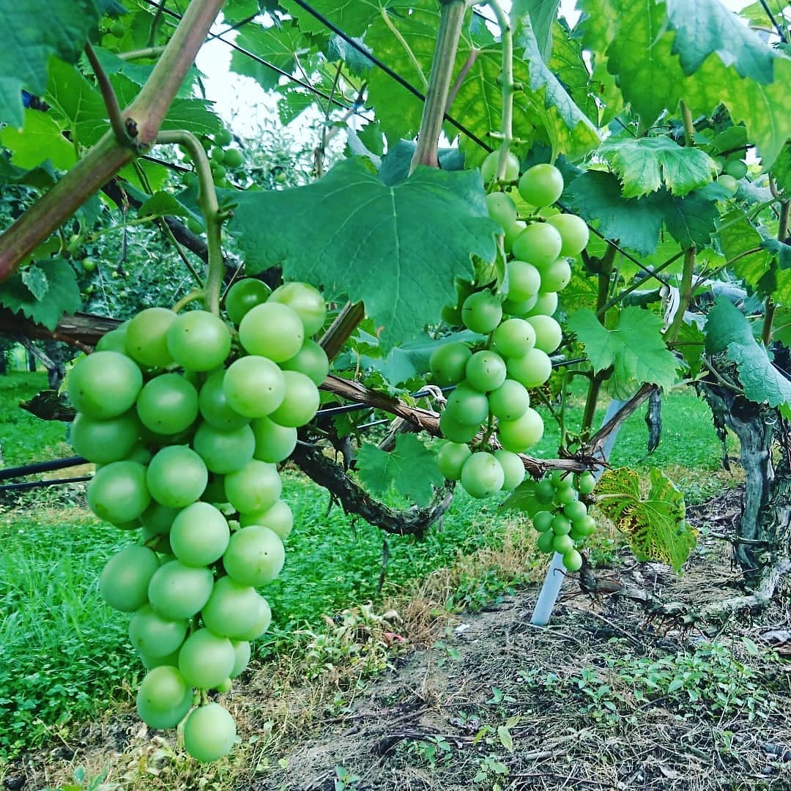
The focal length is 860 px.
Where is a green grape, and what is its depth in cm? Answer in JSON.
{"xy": [105, 384], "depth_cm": 29.0}
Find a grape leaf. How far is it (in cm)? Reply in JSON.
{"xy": [372, 238], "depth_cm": 32.2}
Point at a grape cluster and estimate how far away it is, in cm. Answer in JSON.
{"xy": [190, 477], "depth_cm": 29.6}
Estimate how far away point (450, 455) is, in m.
0.439
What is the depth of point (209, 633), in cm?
30.9
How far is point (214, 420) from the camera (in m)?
0.301
